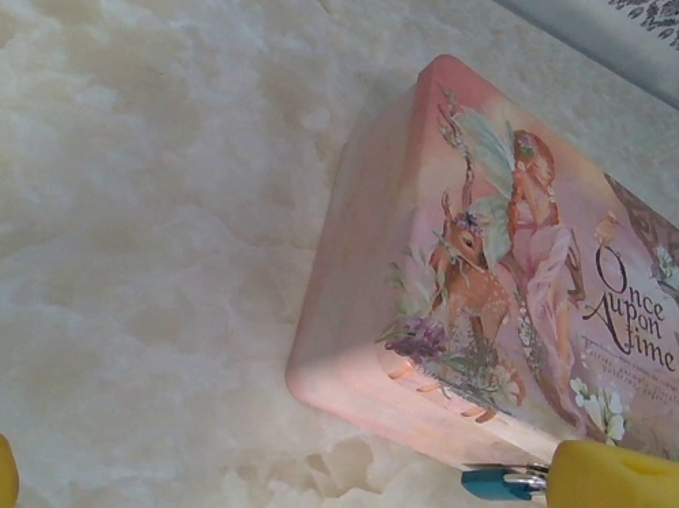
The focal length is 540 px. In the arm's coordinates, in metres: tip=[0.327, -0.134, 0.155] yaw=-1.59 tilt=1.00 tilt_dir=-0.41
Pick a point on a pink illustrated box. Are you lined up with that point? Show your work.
Pink illustrated box: at (502, 309)
Where the gripper would land if lowered straight down: (89, 492)
Offset right in the image ≈ 0.140 m
Offset up in the image ≈ 0.074 m
Image right, in the arm's axes = (cos(yaw), sin(yaw)) = (cos(-1.59), sin(-1.59)) = (-0.019, -1.000)
Image up, in the arm's axes = (-sin(yaw), cos(yaw)) = (1.000, -0.019)
Move = offset right · image right + offset up · image up = 0.140 · (-0.019, -1.000) + 0.074 · (1.000, -0.019) = (0.071, -0.141) m
Goal = tip + move = (0.327, -0.134) + (0.071, -0.141) = (0.398, -0.275) m
Length of the move = √(0.071² + (-0.141)²) = 0.158 m
Lined up (within 0.02 m)? 0.158 ≥ 0.02, so no
